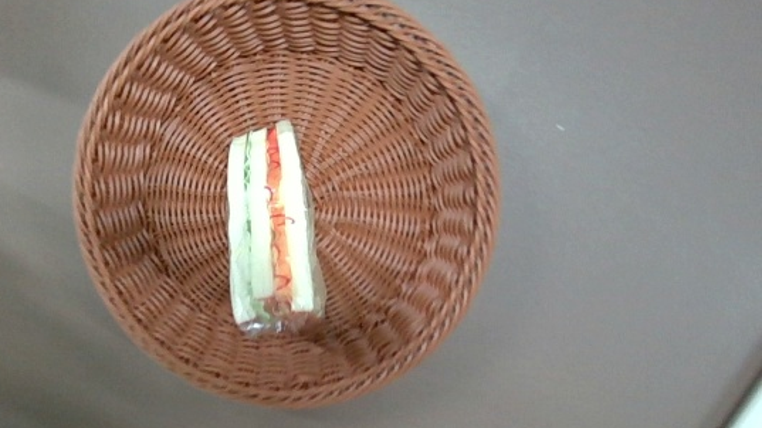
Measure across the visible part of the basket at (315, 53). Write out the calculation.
Actual size ~ 28.7 cm
Edge pixels: (77, 165), (497, 217)
Apparent size = sqrt((497 - 77)**2 + (217 - 165)**2) = 423 px
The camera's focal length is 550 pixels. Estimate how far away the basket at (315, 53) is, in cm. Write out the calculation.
Distance from the camera = focal length * actual size / apparent size = 550 * 28.7 / 423 = 37.3 cm
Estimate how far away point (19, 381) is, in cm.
47.3
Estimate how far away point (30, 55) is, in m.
0.415
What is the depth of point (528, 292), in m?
0.436
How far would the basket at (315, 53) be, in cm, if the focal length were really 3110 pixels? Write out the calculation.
Distance from the camera = focal length * actual size / apparent size = 3110 * 28.7 / 423 = 211.0 cm
